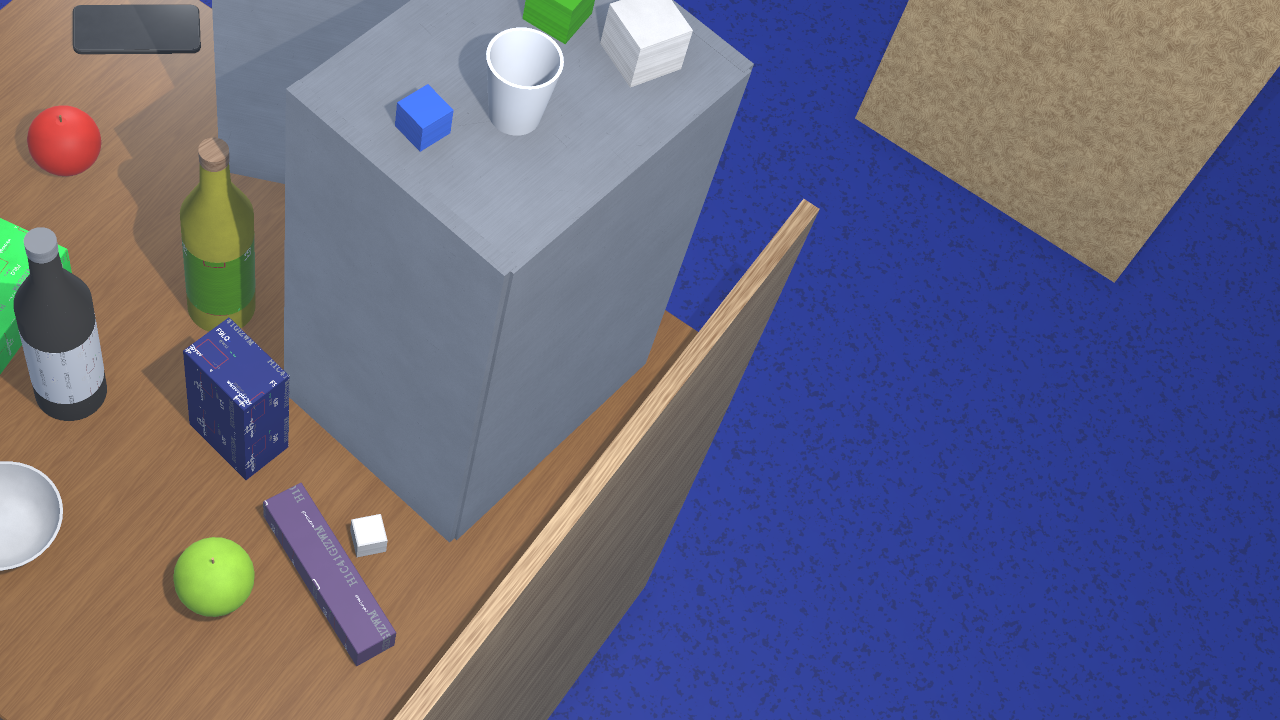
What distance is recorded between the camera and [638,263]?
1.78 m

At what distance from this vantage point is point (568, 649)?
7.494 feet

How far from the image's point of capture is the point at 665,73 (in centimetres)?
161.9

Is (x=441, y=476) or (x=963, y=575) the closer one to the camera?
(x=441, y=476)

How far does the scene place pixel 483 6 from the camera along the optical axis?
5.324ft

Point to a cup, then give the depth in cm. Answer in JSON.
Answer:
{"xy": [521, 67], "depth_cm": 155.1}

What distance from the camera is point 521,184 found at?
1535 millimetres

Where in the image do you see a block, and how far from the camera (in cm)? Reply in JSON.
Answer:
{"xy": [645, 38], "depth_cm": 156.7}

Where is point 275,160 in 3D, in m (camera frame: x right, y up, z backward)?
(-0.426, 0.233, -2.103)

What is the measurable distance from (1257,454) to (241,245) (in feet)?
6.25

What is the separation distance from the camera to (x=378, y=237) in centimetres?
160.0

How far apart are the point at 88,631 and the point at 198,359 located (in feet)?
0.99

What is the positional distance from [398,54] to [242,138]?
1.813 feet

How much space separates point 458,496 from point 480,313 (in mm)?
352

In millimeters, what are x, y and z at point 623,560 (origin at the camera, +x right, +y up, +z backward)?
(-20, -249, -2231)

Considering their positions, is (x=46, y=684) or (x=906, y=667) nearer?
(x=46, y=684)

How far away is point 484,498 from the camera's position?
1.93 m

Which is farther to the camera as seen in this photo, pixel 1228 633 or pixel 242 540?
pixel 1228 633

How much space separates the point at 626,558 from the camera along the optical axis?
7.380ft
